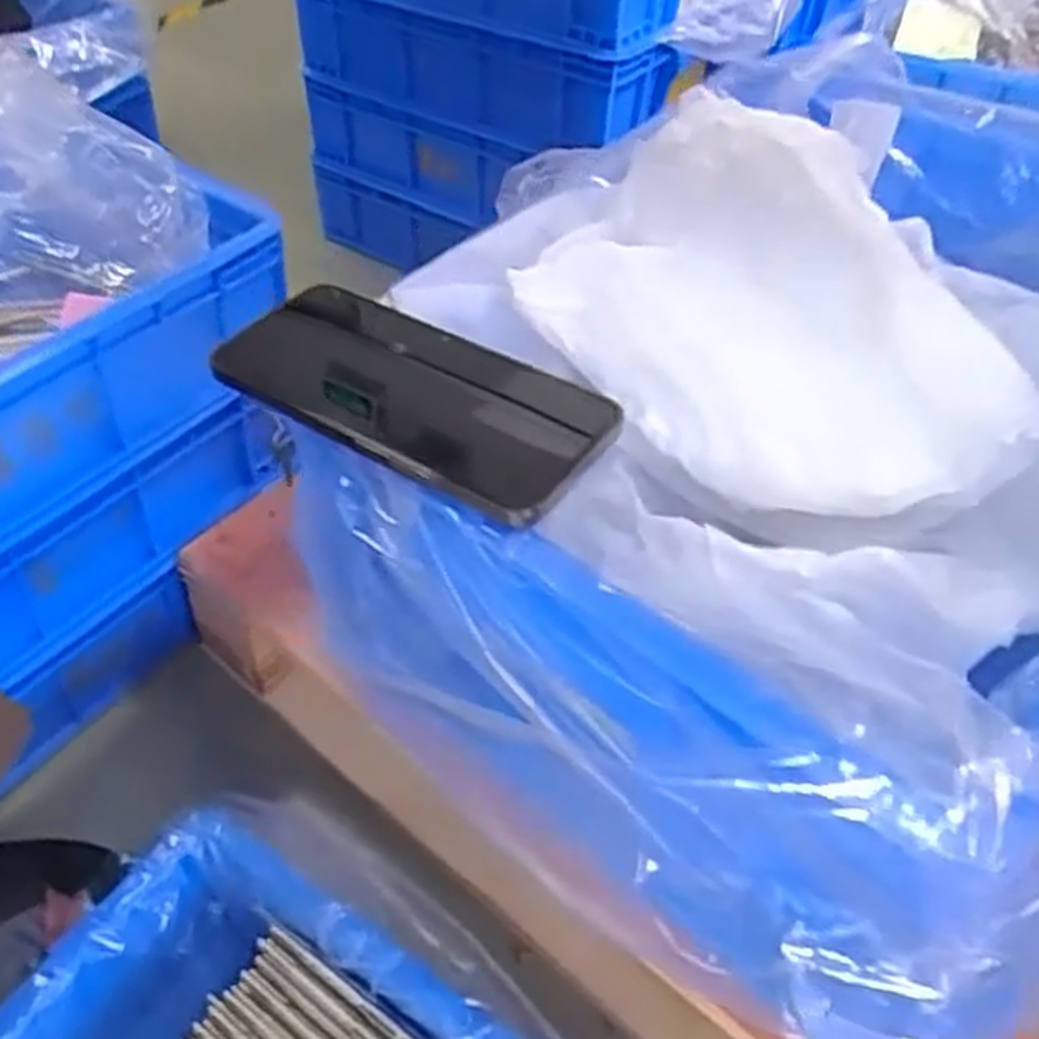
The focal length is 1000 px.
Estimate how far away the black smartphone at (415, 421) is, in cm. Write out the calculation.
Edge pixels: (255, 321), (577, 478)
Physical size across the line of sight: about 14.5 cm
Size in pixels = sqrt((577 - 255)^2 + (478 - 321)^2) = 358 px
Distance from the camera = focal length * physical size / size in pixels = 1000 * 14.5 / 358 = 40.5 cm
